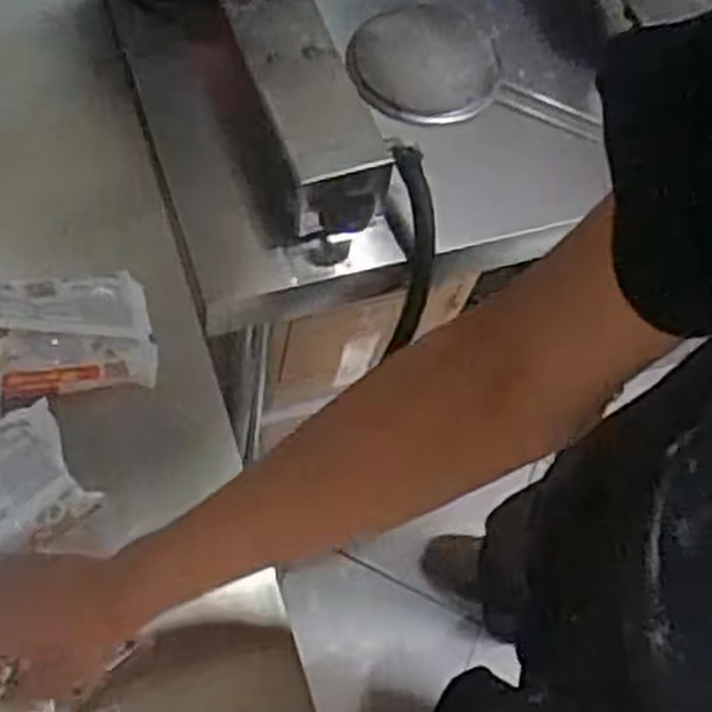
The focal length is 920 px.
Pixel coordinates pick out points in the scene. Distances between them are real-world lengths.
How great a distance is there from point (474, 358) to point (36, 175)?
0.895 metres

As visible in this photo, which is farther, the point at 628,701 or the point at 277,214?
the point at 277,214

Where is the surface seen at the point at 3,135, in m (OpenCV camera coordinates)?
(-0.461, -0.288, 1.129)

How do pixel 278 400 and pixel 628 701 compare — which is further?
pixel 278 400

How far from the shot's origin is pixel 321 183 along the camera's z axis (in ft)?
2.474

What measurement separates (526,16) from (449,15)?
0.100m

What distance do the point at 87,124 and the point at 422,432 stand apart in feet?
2.854

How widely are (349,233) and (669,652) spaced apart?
0.402m

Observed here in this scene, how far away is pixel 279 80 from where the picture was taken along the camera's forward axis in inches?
30.49

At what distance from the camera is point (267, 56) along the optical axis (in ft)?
2.542

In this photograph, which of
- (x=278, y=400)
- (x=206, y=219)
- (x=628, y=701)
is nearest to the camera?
(x=628, y=701)

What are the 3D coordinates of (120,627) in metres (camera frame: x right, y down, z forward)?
(-0.136, 0.154, 0.526)

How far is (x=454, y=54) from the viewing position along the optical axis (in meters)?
0.913

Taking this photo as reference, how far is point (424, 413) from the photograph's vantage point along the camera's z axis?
0.499 meters

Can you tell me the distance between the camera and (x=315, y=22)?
81.7 centimetres

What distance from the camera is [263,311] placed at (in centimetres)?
79.8

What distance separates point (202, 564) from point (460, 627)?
100.1cm

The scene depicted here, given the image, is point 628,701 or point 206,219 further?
point 206,219

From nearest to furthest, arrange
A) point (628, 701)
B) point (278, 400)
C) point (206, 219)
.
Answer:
point (628, 701), point (206, 219), point (278, 400)

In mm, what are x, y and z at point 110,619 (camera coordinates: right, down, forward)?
(-142, 149, 523)

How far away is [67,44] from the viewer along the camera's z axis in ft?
3.563

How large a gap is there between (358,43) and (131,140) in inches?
19.38

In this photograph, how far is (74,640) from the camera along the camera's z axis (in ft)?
1.733
